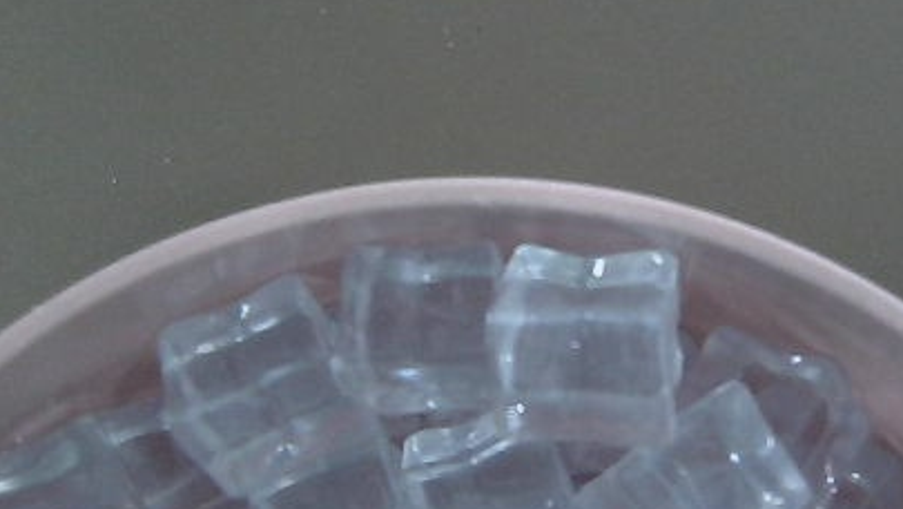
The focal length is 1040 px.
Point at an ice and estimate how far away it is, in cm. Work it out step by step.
Position in the image: (578, 327)
Endpoints: (492, 343), (679, 349)
Apparent size = sqrt((679 - 492)**2 + (349 - 343)**2) = 187 px
Real size ~ 2.6 cm
Depth = focal length * real size / apparent size = 1040 * 2.6 / 187 = 14.5 cm
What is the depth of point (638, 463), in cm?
14.9
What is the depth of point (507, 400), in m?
0.150
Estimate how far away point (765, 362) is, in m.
0.157
